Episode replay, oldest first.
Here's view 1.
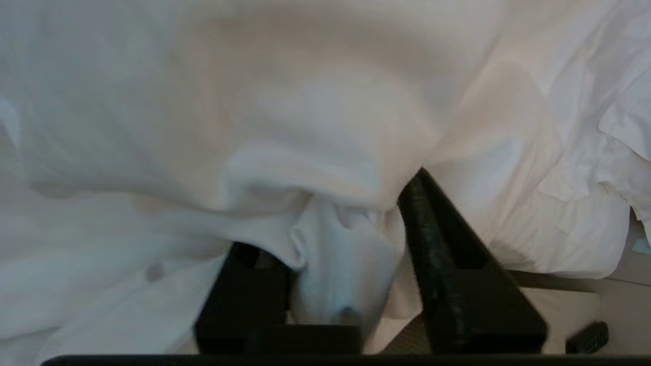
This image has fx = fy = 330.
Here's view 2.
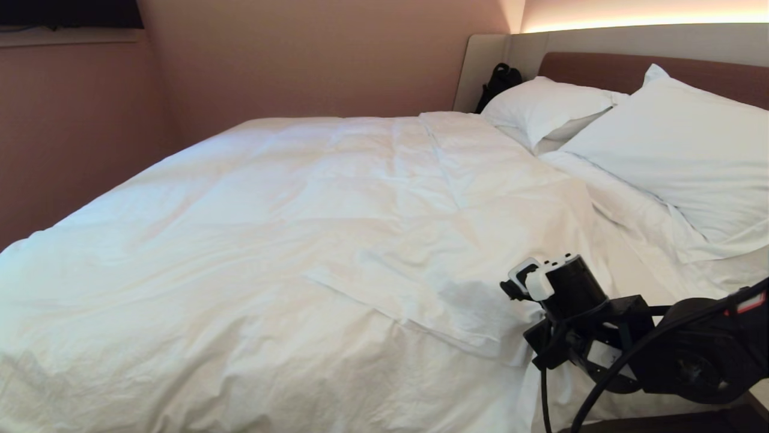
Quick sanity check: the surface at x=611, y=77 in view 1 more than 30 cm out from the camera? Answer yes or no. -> yes
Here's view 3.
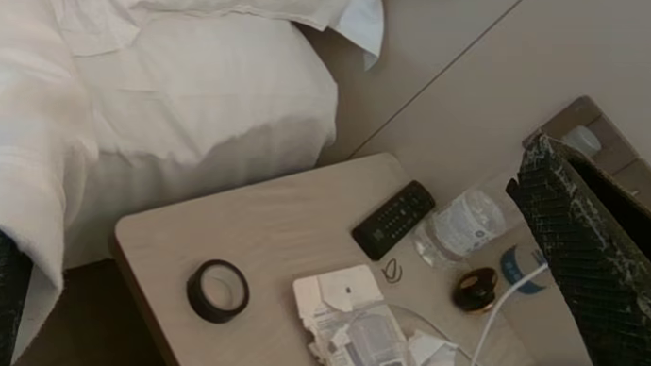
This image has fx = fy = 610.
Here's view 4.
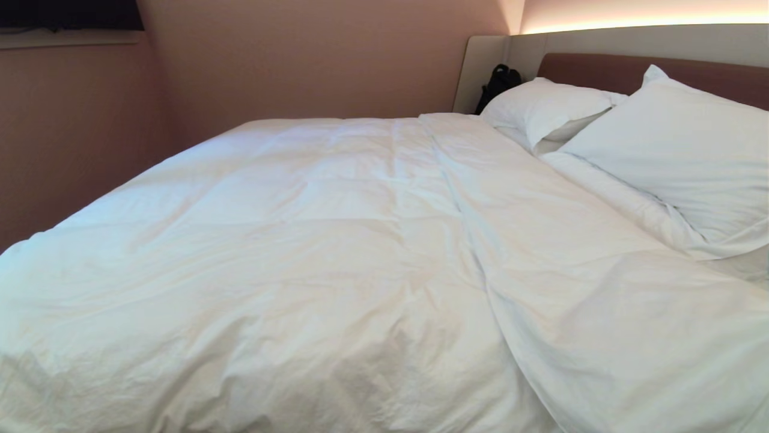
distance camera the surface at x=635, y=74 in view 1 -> 40 cm
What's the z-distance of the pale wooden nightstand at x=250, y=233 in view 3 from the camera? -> 63 cm
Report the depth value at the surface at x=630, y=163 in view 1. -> 42 cm
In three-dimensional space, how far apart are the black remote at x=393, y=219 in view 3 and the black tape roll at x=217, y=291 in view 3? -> 30 cm
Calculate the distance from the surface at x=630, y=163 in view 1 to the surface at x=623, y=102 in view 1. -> 8 cm
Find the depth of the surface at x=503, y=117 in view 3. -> 79 cm
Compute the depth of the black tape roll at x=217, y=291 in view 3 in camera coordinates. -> 55 cm
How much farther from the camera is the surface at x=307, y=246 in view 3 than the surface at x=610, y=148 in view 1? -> 27 cm
